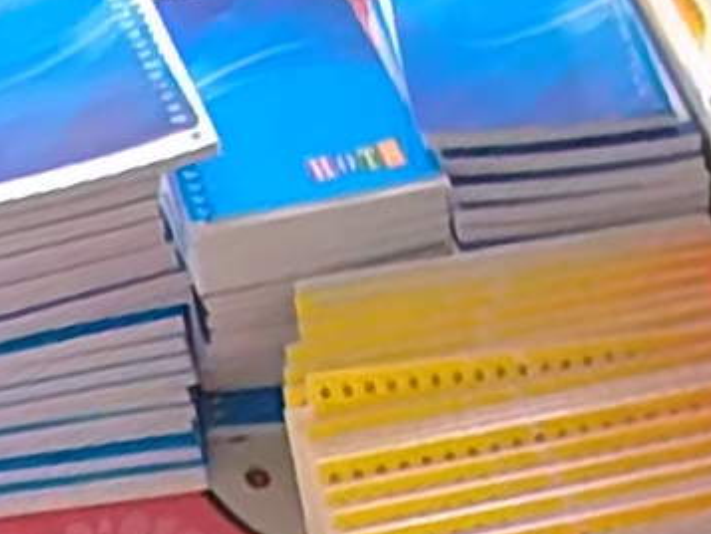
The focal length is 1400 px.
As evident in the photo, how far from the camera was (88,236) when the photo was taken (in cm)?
42.5

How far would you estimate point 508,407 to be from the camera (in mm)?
397

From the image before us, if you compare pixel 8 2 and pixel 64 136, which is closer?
pixel 64 136

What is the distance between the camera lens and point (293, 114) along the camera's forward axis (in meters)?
0.452

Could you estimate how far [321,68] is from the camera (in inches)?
18.54

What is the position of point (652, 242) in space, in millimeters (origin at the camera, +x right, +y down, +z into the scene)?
(91, -8, 444)

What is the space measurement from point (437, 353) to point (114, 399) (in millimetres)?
111

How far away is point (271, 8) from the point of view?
500mm

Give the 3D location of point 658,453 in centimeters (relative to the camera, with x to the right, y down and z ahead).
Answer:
(8.1, 5.0, 38.8)

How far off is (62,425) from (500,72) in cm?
18.8

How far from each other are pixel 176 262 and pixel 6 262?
0.172 feet

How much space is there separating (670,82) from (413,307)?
0.116 metres

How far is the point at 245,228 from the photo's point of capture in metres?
0.425

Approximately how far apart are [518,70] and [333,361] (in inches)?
5.24

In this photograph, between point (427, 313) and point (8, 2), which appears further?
point (8, 2)

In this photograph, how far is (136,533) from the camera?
0.445 m

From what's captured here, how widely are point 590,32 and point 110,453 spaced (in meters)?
0.213

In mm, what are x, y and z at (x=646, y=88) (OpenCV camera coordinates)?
(92, -57, 454)

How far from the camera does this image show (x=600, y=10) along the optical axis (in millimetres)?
482

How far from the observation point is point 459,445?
38.8 cm
